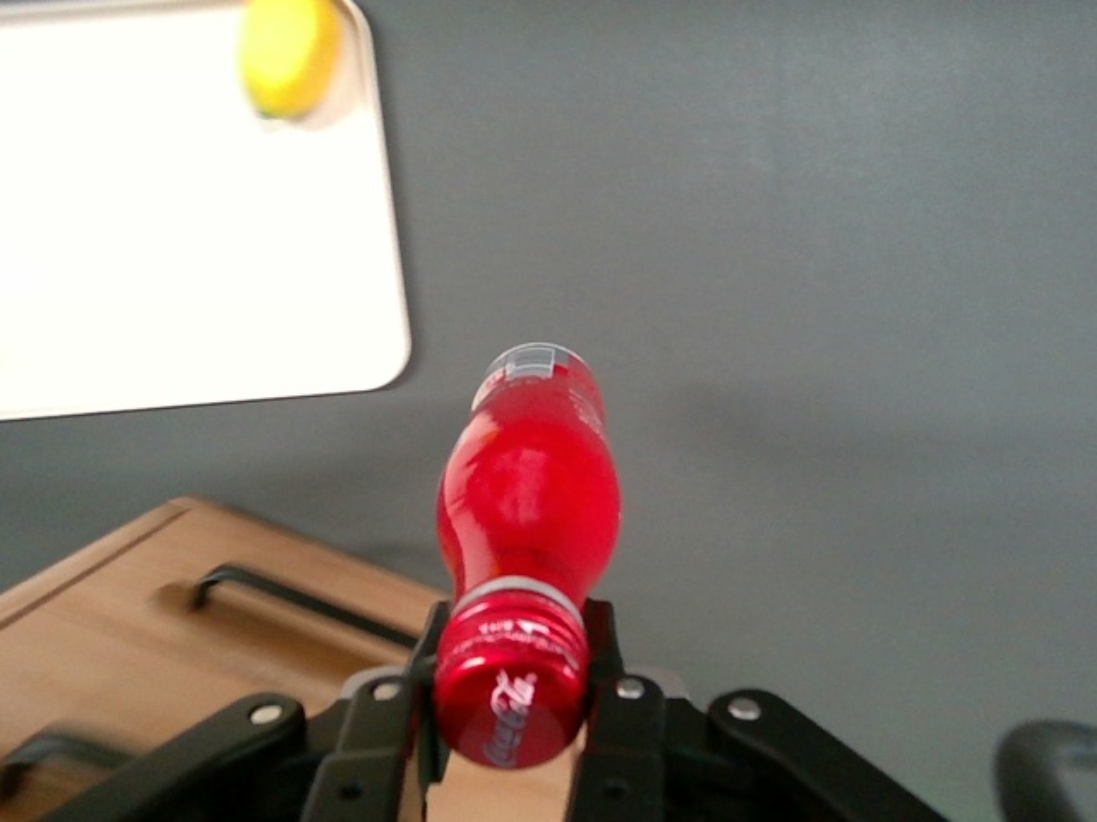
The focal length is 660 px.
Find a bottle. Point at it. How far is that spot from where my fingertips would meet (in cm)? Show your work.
Where the fingertips would meet: at (514, 638), depth ≈ 15.5 cm
Bottle: at (527, 492), depth ≈ 15.9 cm
Ahead = object depth - fingertip depth = 15.9 - 15.5 = 0.4 cm
Right of the fingertips ≈ 0.3 cm
Down from the fingertips ≈ -3.4 cm
Straight-line distance = sqrt(ahead^2 + right^2 + down^2) = sqrt(0.4^2 + 0.3^2 + (-3.4)^2) = 3.4 cm
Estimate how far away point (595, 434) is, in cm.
19.6
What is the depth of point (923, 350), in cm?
49.1
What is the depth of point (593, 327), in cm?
48.6
